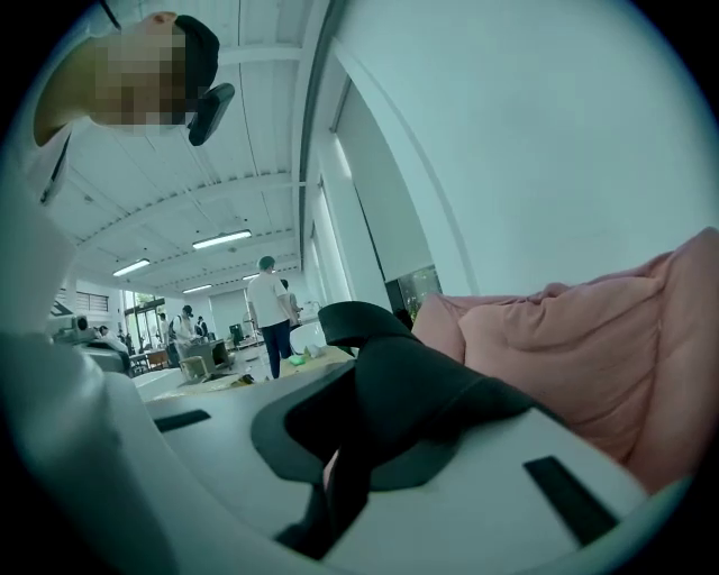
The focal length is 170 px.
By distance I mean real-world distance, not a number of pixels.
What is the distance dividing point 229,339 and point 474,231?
6.179 metres

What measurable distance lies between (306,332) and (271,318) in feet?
1.685

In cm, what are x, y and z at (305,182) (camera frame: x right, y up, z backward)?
(-84.3, 151.3, -229.0)

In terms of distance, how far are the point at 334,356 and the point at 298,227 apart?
321.2 centimetres

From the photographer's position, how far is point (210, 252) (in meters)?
3.031

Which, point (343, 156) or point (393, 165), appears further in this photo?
point (343, 156)

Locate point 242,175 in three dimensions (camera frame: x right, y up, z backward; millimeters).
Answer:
(-1728, 1552, -1930)

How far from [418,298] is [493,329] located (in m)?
0.859

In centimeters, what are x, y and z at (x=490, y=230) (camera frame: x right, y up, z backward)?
(30.3, 11.9, -32.9)

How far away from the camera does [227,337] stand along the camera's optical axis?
4256 mm

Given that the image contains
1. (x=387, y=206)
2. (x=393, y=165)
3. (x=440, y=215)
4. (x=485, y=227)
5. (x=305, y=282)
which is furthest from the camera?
(x=305, y=282)

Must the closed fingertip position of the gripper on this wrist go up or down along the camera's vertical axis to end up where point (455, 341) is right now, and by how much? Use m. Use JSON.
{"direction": "down", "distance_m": 0.095}

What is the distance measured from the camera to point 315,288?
4.041 m

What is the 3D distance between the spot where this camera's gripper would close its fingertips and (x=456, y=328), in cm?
37.7

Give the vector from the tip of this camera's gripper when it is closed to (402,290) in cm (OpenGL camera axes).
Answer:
(34.5, -1.5, -121.9)

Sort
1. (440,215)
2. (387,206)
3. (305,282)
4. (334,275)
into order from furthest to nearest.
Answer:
(305,282)
(334,275)
(387,206)
(440,215)

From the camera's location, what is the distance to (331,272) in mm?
2235

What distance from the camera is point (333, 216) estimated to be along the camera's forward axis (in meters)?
1.324

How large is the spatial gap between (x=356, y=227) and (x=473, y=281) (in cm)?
108.5

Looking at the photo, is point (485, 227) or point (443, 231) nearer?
point (485, 227)

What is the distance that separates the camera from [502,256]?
316mm

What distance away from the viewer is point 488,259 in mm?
352

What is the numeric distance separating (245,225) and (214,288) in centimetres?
257.5

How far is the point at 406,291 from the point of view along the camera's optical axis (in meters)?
1.274

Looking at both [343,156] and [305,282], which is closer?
[343,156]

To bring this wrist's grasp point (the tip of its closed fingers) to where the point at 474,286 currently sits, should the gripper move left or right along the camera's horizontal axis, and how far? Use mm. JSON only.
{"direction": "right", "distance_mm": 308}

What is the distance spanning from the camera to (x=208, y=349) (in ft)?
8.677
